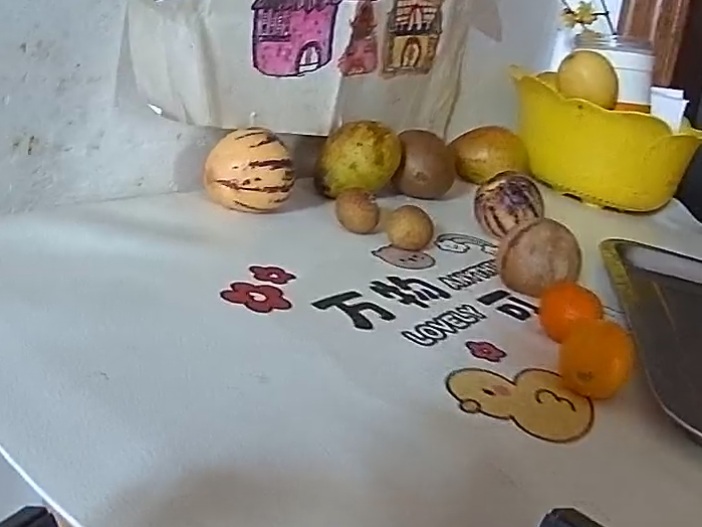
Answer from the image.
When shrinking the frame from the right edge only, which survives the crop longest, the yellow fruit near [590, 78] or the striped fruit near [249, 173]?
The striped fruit
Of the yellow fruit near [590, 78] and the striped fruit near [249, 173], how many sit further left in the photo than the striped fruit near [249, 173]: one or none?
None
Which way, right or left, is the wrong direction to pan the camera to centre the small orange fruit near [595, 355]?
Left
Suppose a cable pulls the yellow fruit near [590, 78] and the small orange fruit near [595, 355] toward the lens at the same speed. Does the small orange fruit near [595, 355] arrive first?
Yes
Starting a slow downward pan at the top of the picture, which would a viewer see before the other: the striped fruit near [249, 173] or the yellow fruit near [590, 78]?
The yellow fruit
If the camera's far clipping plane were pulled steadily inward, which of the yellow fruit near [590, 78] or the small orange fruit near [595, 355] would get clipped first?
The yellow fruit
